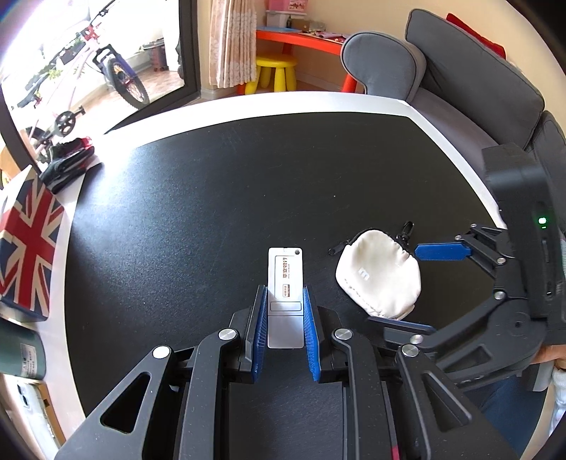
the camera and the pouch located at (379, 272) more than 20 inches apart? No
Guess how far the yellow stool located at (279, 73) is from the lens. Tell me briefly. The yellow stool located at (279, 73) sits about 38.7 inches away.
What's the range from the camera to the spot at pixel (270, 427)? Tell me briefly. Close to 4.7 inches.
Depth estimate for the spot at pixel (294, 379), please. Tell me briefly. Roughly 5.6 inches from the viewpoint.
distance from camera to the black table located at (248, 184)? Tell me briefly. Depth: 8.9 inches.
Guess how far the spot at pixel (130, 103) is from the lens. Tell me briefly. Depth: 32.4 inches.
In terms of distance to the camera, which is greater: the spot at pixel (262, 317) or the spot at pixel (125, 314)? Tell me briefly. It's the spot at pixel (125, 314).
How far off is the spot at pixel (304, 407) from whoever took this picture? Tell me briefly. It's roughly 5.2 inches from the lens.
